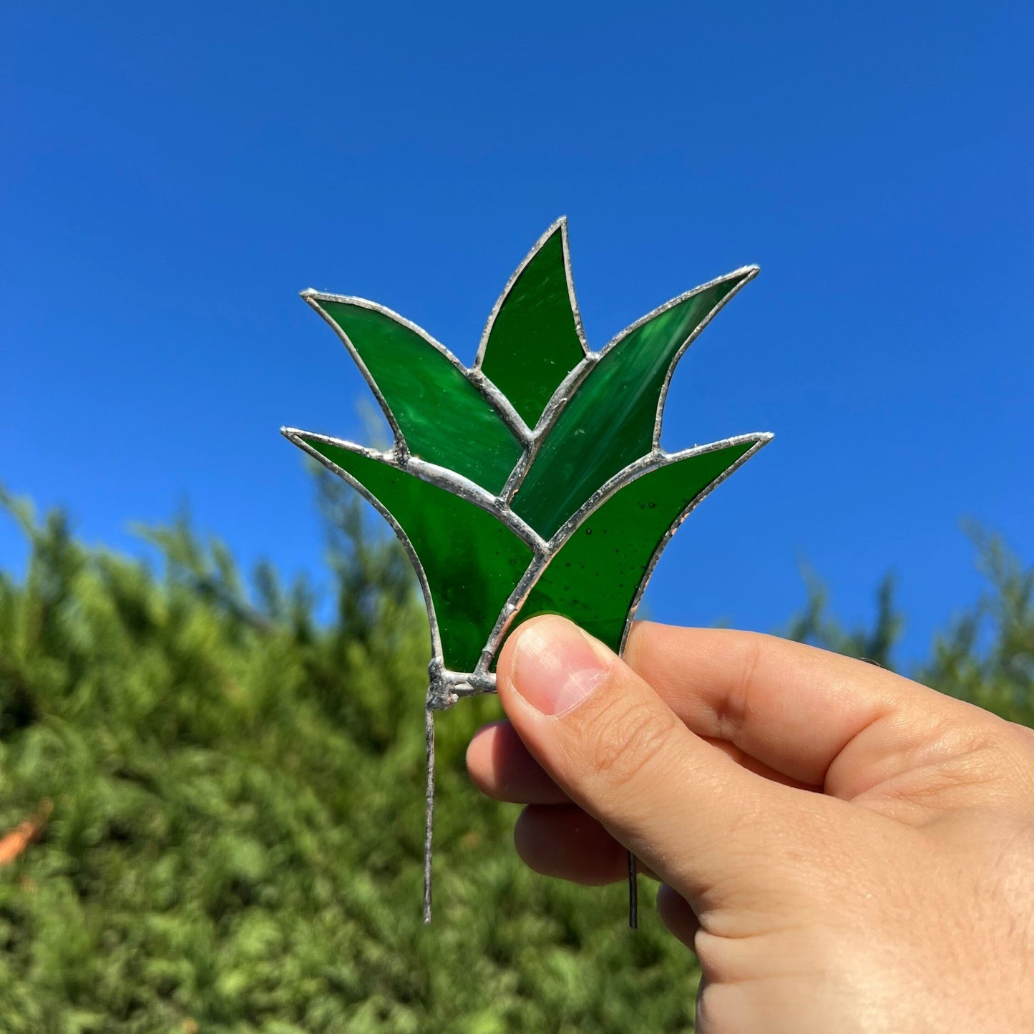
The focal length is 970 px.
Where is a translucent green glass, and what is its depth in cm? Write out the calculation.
Position in the image: (610, 413)
Opposite edges: (529, 523), (745, 273)
Apparent span = sqrt((745 - 529)^2 + (523 - 273)^2) = 330 px
Physical span ≈ 5.6 cm
Depth = focal length * physical span / apparent span = 970 * 5.6 / 330 = 16.5 cm
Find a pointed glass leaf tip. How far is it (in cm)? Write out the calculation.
Position in the image: (534, 328)
Opposite edges: (522, 418), (557, 220)
Apparent span = sqrt((557 - 522)^2 + (418 - 220)^2) = 201 px
Physical span ≈ 3.4 cm
Depth = focal length * physical span / apparent span = 970 * 3.4 / 201 = 16.4 cm
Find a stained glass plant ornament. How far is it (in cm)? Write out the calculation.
Position in the image: (525, 466)
Opposite edges: (427, 916), (562, 218)
Apparent span = sqrt((562 - 427)^2 + (916 - 218)^2) = 711 px
Physical span ≈ 12.0 cm
Depth = focal length * physical span / apparent span = 970 * 12.0 / 711 = 16.4 cm
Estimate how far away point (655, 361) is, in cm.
16.2
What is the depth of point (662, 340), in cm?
16.2
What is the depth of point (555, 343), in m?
0.164
